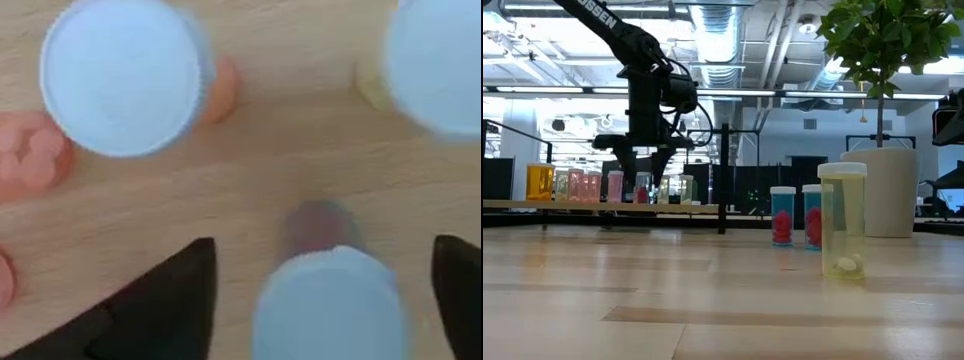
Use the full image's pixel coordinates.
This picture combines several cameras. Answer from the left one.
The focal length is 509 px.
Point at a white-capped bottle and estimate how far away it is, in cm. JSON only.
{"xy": [329, 324], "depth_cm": 8.3}
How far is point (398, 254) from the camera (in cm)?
14.5
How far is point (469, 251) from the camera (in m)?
0.097
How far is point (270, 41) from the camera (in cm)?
13.9
